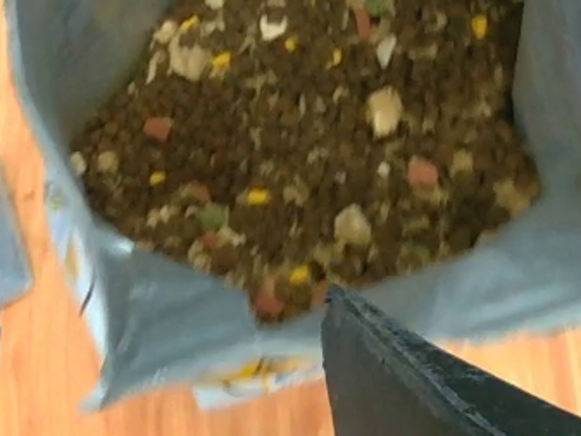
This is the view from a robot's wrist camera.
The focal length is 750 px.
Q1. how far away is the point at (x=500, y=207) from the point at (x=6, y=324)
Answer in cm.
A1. Estimated: 32.7 centimetres.

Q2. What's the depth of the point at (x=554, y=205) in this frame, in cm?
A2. It's 28.2 centimetres away.

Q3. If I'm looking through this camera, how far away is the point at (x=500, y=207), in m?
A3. 0.328 metres.

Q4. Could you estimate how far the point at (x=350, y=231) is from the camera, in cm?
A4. It's 32.8 centimetres away.

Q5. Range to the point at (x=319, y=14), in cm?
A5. I'd estimate 35.4 centimetres.

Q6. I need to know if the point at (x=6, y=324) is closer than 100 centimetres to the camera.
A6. Yes

